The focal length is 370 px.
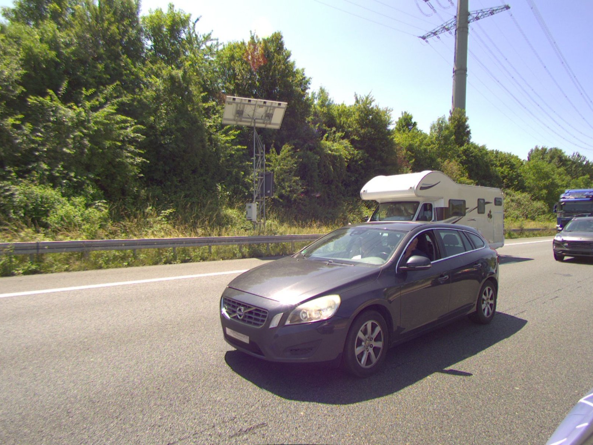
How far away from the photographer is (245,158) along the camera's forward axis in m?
21.8

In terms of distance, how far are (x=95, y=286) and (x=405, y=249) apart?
6.71 m

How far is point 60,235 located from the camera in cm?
1148

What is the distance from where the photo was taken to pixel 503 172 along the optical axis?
54182mm

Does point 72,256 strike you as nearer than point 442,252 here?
No

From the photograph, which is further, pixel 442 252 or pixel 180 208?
pixel 180 208

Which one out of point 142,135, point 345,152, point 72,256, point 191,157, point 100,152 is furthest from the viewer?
point 345,152

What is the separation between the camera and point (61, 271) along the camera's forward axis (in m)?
9.98

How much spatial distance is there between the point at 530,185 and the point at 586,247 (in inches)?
1971

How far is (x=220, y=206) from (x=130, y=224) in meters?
5.07

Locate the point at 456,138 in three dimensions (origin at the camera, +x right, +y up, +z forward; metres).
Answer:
(22.37, 11.31, 51.48)

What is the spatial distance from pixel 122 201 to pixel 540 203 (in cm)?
5434

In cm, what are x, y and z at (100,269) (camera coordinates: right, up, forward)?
(-557, -127, 1050)

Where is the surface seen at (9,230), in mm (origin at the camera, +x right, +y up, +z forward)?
(-9070, -251, 11617)

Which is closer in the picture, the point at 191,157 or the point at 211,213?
the point at 211,213

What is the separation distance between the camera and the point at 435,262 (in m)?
4.47

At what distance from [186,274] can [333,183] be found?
17.7 meters

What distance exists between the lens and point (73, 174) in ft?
45.7

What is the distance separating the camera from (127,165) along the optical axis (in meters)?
15.4

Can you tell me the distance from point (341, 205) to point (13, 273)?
1882 cm

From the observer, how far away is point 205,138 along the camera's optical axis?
769 inches

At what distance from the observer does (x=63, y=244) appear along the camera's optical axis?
1047 cm

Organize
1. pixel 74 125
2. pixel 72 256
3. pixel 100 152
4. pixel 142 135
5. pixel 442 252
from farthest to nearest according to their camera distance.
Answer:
1. pixel 142 135
2. pixel 74 125
3. pixel 100 152
4. pixel 72 256
5. pixel 442 252
